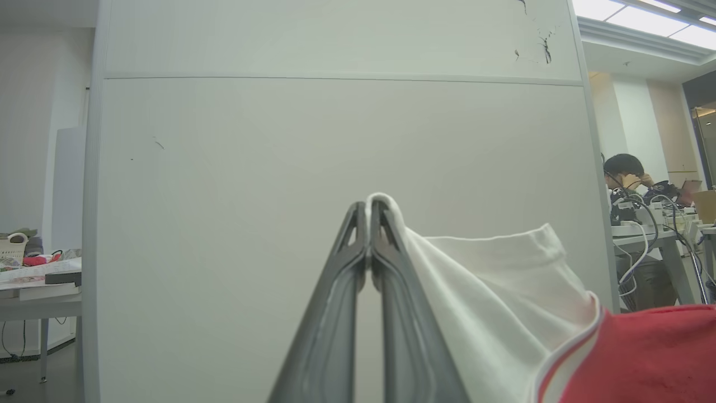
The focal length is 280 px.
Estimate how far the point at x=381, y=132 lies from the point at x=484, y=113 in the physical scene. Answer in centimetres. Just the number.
25.7

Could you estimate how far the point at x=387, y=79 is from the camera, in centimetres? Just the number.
61.7

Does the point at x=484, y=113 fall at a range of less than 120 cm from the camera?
Yes.

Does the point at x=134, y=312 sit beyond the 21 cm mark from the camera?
Yes.

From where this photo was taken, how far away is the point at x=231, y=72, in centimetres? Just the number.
57.2

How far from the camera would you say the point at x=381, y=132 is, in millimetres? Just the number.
604

